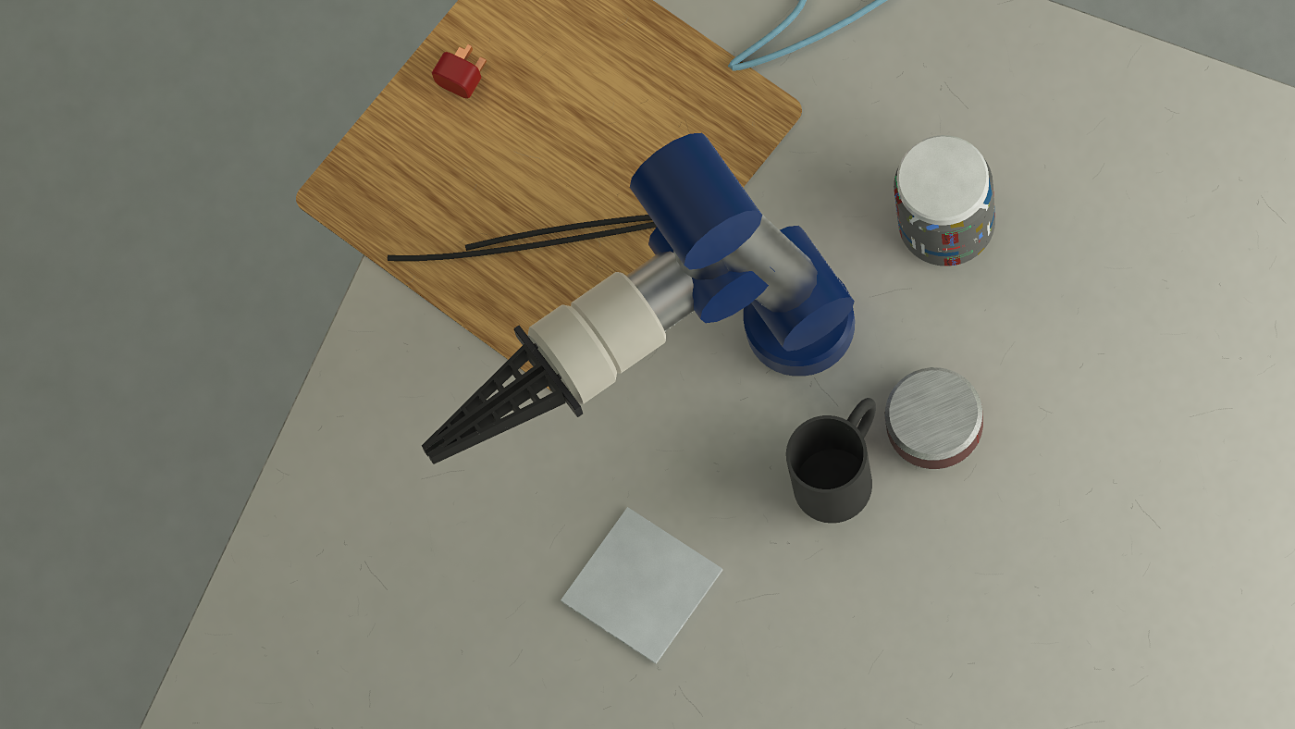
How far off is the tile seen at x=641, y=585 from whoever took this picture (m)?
Roughly 3.76 m.
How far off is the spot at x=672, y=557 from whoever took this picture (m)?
Roughly 3.77 m.
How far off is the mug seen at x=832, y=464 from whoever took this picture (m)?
Roughly 3.78 m.
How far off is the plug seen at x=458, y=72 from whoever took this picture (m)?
Roughly 3.90 m.
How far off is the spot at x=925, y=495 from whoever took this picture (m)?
Roughly 3.77 m.
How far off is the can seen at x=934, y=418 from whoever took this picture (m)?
Roughly 3.75 m.
